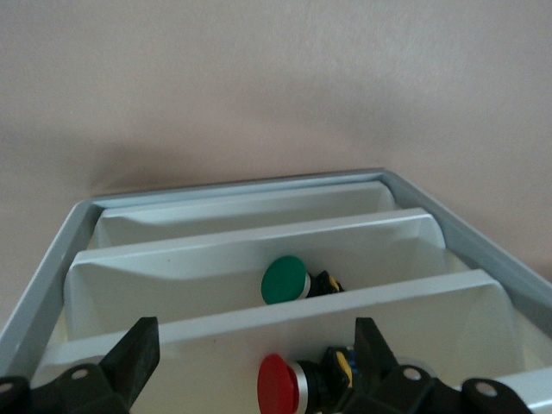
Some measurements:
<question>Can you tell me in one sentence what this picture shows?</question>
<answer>A black gripper is positioned over a pale divided bin that holds a green-capped button and a red-capped button.</answer>
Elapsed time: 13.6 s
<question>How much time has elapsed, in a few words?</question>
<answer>13.6 seconds</answer>
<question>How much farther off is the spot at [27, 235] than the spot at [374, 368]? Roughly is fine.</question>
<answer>16 centimetres</answer>
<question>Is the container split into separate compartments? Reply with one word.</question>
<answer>Yes</answer>
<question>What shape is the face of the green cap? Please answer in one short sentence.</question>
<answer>The face of the green cap is round.</answer>
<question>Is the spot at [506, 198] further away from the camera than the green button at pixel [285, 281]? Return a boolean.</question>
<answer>true</answer>
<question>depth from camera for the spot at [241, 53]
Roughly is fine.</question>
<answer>25 centimetres</answer>
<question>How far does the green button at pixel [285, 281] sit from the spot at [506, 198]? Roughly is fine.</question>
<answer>32 centimetres</answer>
